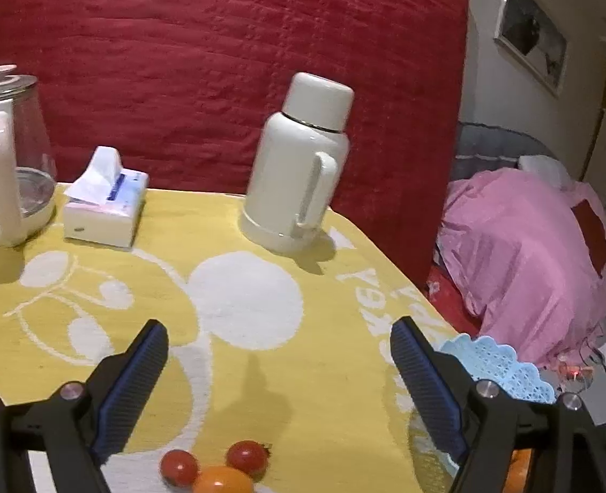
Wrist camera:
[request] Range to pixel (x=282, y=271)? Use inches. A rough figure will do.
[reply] ~17 inches
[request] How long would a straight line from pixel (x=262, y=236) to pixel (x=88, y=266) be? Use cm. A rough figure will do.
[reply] ~24 centimeters
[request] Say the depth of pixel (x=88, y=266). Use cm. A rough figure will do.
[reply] ~32 centimeters
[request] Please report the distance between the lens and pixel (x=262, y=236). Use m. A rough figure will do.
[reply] ~0.47 meters
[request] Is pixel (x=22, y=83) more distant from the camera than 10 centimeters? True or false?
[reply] true
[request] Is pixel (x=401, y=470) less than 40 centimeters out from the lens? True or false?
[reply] true
